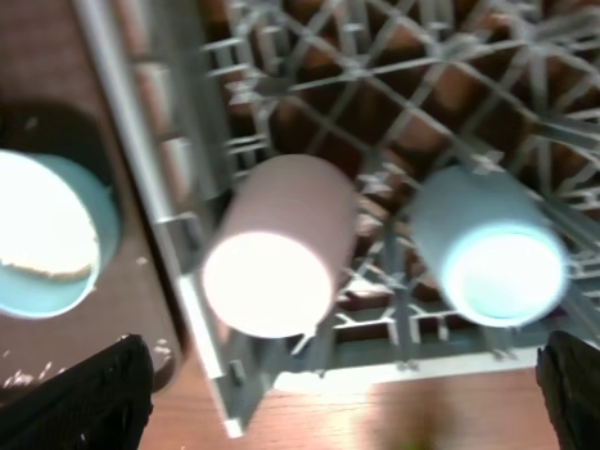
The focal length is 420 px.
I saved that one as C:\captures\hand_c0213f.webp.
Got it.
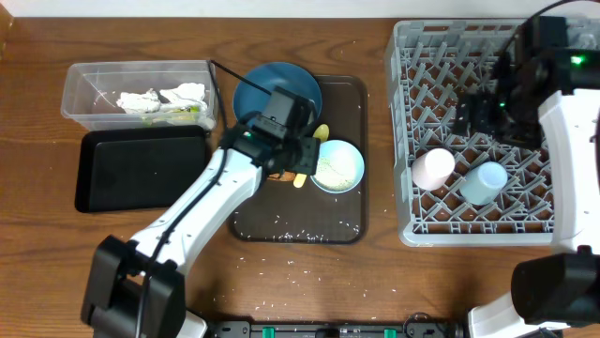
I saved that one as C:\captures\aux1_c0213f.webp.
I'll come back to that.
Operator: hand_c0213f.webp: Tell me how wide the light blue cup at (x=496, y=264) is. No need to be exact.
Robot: I'd say 6 cm.
